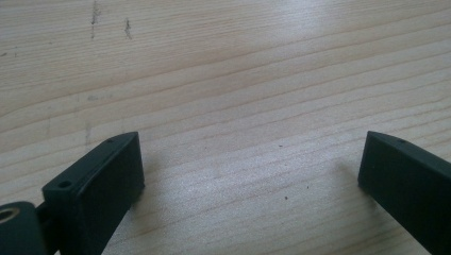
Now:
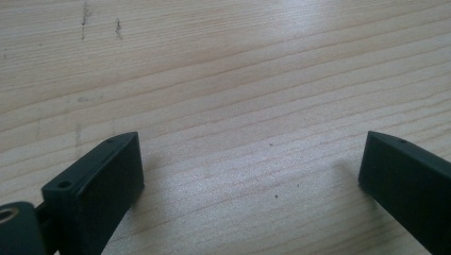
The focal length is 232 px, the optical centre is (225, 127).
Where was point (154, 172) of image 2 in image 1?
[164, 172]
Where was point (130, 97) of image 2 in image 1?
[139, 96]
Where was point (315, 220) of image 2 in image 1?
[325, 222]
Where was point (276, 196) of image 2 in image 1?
[285, 197]
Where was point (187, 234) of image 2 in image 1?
[197, 234]
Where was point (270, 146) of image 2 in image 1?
[280, 147]
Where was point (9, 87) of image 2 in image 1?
[19, 85]
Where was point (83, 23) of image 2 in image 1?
[93, 22]
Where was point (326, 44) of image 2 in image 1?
[335, 45]
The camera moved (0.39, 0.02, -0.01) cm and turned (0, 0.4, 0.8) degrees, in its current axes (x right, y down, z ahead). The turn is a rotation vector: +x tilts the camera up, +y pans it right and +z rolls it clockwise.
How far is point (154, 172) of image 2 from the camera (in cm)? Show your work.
Match in image 1: (164, 172)
Lens distortion: small
Corrected for the turn = (164, 172) rotated by (0, -0.4, -0.8) degrees = (163, 173)
Parallax in x = 163 - 154 = 9 px, too small to triangulate
Estimated depth ≈ 10.2 cm
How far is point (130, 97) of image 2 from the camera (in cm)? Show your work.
Match in image 1: (139, 96)
Lens distortion: small
Corrected for the turn = (139, 96) rotated by (0, -0.4, -0.8) degrees = (137, 97)
Parallax in x = 137 - 130 = 7 px, too small to triangulate
Estimated depth ≈ 11.9 cm
